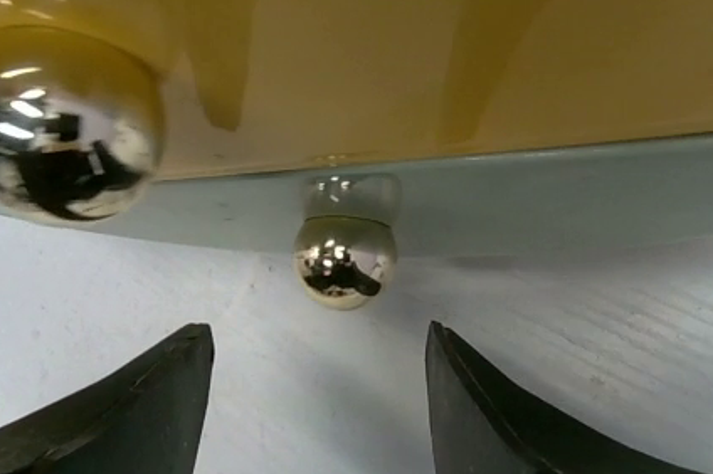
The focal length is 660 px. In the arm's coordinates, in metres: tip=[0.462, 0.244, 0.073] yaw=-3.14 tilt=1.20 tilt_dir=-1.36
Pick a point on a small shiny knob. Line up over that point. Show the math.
Small shiny knob: at (345, 261)
Going straight down, the gripper lands at: (403, 368)
Offset right in the picture ≈ 0.014 m (as if seen from straight overhead; perspective puts the point's pixel left of the landing spot)
Offset up in the picture ≈ 0.015 m
Picture right, in the arm's axes = (cos(yaw), sin(yaw)) = (cos(-3.14), sin(-3.14)) = (-1.000, -0.002)
Picture up, in the arm's axes = (-sin(yaw), cos(yaw)) = (0.002, -1.000)
Move = offset right * picture right + offset up * picture up = 0.014 * (-1.000, -0.002) + 0.015 * (0.002, -1.000) = (-0.014, -0.015) m
Goal = tip + move = (0.462, 0.244) + (-0.014, -0.015) = (0.448, 0.229) m
Distance to move = sqrt((-0.014)^2 + (-0.015)^2) = 0.021 m
Lined up before moving (within 0.02 m)? 0.021 >= 0.02, so no
